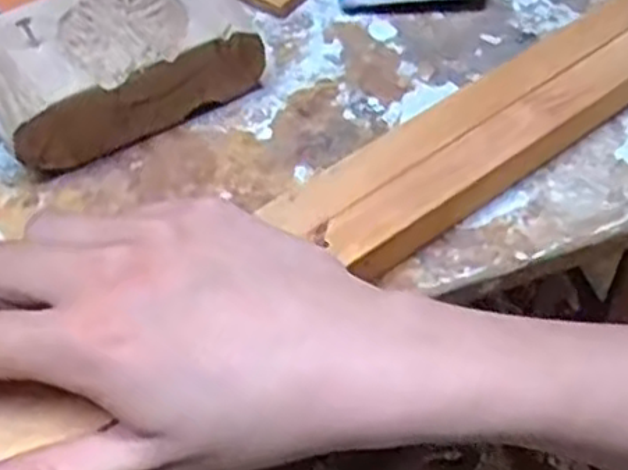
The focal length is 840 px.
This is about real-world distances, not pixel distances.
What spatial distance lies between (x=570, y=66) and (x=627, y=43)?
0.030 metres

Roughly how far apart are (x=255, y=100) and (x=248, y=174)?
0.040 metres

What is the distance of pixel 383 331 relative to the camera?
0.811 ft

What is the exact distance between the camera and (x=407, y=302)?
25.9 cm

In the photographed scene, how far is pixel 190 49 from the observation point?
1.078 ft

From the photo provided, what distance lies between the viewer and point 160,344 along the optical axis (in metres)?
0.236

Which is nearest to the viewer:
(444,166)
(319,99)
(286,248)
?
(286,248)

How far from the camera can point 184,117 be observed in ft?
1.165

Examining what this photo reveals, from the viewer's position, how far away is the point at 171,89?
0.341 metres

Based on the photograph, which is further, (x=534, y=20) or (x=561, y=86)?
(x=534, y=20)

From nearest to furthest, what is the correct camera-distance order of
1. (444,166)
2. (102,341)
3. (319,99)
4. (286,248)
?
(102,341) → (286,248) → (444,166) → (319,99)

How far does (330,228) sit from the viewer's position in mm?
292

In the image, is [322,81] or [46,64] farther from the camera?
[322,81]

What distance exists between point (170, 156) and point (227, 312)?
0.395 feet

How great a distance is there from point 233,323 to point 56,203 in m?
0.127

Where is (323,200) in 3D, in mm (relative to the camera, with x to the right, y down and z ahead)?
(4, -12, 298)

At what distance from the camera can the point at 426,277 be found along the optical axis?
0.999 ft

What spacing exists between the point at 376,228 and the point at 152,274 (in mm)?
83

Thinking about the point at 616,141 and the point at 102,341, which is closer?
the point at 102,341

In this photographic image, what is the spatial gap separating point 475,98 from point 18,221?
17.9 cm

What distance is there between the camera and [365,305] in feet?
0.838

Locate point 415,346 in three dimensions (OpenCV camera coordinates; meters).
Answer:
(0.030, 0.033, 0.246)

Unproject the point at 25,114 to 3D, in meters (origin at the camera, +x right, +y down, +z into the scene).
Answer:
(-0.102, -0.043, 0.315)
